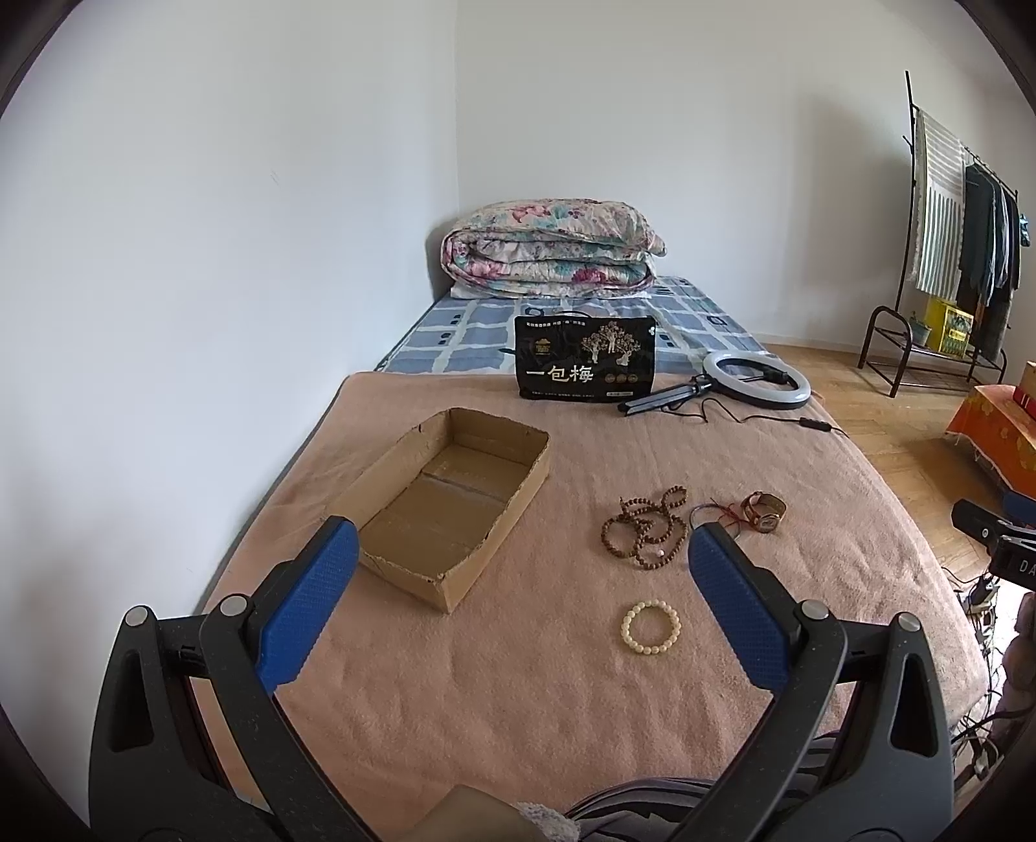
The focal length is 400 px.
Direction check: does moving the watch at pixel (763, 509) to the black snack bag at pixel (585, 357) mean going left or right in the image?
Answer: left
is the watch at pixel (763, 509) left or right of the empty cardboard box at pixel (453, 499) in this picture?
Answer: right
Quick one: the black snack bag at pixel (585, 357) narrower than 10 inches? Yes or no?
Answer: Yes.
If the robot picked up the black snack bag at pixel (585, 357), which way would it have to carry it in the image to reach the empty cardboard box at pixel (453, 499), down or up?
Answer: down
Looking at the black snack bag at pixel (585, 357), would the watch at pixel (763, 509) have to come closer to the camera or go farther from it to end up there?
Answer: farther
In the image, is the watch at pixel (763, 509) down or up with respect to the black snack bag at pixel (585, 357)?
Answer: down
